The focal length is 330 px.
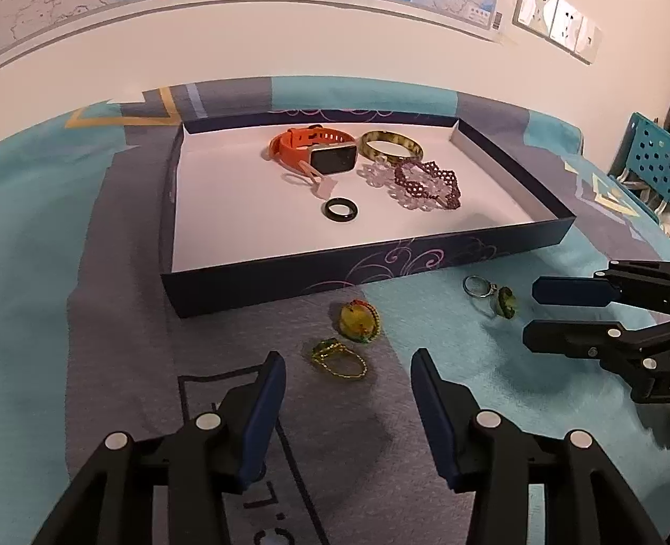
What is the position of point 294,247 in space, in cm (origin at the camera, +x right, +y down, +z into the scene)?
(-2.4, -1.5, 19.2)

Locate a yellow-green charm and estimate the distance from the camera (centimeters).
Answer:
(359, 322), 15.4 centimeters

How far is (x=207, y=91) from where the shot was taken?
28.9 centimetres

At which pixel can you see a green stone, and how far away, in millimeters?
(338,358), 148 millimeters

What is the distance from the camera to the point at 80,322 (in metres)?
0.136

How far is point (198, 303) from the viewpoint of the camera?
0.146 m

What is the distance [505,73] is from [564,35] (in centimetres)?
16.8

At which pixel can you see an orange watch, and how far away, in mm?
(315, 151), 230 mm

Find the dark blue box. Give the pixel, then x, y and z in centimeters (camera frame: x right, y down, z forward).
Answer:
(345, 273), at (0.5, 0.0, 16.7)

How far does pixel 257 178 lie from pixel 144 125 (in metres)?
0.180

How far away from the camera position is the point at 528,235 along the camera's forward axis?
20.4 cm

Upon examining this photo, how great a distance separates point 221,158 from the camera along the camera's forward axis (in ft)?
0.830

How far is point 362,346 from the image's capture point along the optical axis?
0.504 feet

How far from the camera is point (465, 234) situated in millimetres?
176

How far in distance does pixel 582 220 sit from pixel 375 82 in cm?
29.2

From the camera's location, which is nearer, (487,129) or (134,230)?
(134,230)

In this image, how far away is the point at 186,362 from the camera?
0.441ft

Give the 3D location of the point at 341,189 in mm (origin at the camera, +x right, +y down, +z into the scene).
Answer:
(5, -62, 240)

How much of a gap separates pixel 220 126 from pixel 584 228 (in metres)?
0.374

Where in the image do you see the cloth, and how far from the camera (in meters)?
(106,262), 0.165 meters

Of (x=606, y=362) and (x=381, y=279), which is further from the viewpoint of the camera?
(x=381, y=279)

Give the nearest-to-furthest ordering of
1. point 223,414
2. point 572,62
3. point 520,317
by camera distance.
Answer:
1. point 223,414
2. point 520,317
3. point 572,62

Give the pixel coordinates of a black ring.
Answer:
[340, 210]
